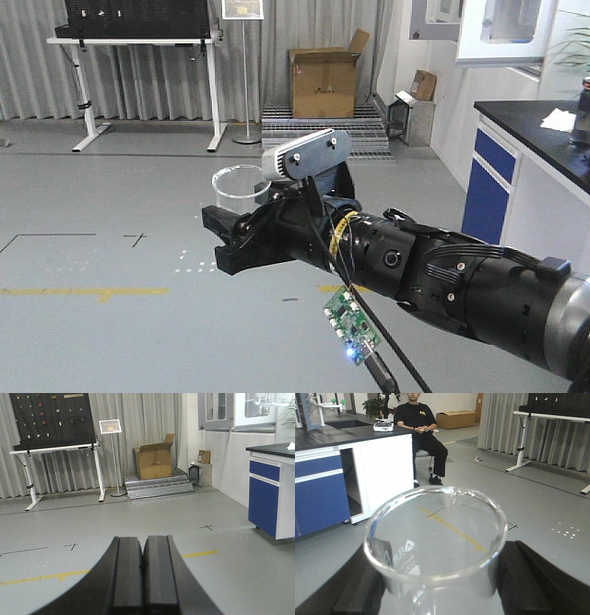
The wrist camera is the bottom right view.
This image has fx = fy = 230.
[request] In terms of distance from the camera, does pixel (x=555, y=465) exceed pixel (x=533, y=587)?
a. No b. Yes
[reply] b
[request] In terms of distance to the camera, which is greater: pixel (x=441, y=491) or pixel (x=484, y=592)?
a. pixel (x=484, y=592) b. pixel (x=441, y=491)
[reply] b
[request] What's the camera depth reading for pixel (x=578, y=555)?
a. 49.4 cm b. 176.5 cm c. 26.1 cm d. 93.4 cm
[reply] b
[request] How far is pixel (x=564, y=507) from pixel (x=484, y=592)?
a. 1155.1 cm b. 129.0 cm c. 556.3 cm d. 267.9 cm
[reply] d
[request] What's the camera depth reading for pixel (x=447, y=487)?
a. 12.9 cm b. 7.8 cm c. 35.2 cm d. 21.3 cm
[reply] a
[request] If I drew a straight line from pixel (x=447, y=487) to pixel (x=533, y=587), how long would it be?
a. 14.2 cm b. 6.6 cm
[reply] b
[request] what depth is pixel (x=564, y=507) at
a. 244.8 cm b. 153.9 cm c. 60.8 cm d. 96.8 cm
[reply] a
